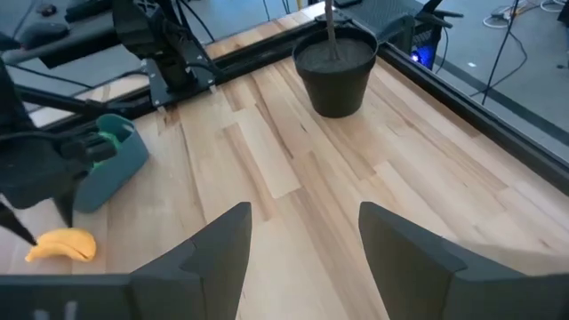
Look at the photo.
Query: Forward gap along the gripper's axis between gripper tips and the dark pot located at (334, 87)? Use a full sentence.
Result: To be level with the dark pot located at (334, 87), the gripper must still advance 31.2 cm.
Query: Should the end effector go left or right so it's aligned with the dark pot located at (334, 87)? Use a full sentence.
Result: The lateral correction needed for the dark pot located at (334, 87) is to the right.
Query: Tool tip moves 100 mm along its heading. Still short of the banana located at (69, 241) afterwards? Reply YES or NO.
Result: YES
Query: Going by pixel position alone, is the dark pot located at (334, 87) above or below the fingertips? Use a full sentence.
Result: In the shot, the dark pot located at (334, 87) is above the fingertips.
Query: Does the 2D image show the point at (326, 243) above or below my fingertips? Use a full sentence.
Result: The point at (326, 243) appears below the fingertips in the 2D image.
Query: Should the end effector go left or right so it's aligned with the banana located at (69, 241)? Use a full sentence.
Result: Compared with the jaws, the banana located at (69, 241) is off to the left.
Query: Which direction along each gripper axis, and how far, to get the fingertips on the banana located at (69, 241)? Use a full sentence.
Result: In the end effector's own frame, reaching the banana located at (69, 241) takes a move of 28.4 cm left, 16.9 cm down and 21.2 cm forward.
